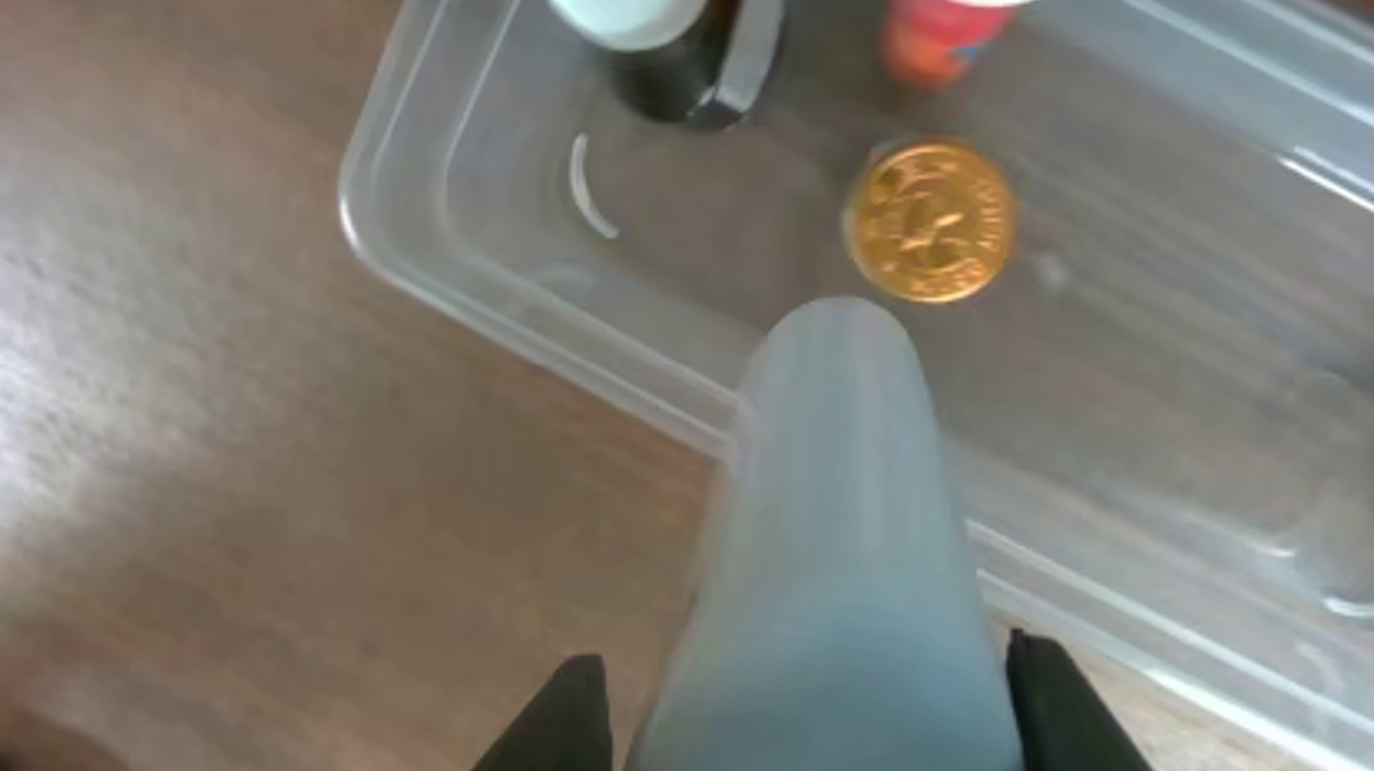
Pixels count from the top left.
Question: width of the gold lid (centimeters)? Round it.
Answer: I'd say 4 cm.

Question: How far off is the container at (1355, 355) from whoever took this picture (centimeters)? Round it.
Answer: It's about 31 cm away.

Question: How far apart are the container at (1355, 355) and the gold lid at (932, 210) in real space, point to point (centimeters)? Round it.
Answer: Just about 14 cm.

